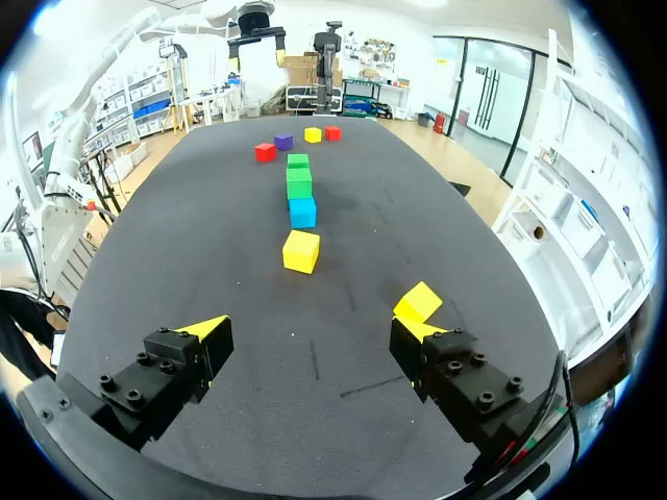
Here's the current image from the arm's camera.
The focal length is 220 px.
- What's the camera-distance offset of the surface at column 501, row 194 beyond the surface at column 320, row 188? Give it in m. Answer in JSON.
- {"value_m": 1.736}
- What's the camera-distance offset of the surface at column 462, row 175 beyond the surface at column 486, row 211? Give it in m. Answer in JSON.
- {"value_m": 0.530}
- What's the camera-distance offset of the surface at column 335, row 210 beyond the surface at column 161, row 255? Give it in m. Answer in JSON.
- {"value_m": 0.078}
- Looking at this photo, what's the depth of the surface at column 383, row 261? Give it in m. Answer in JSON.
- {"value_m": 0.247}
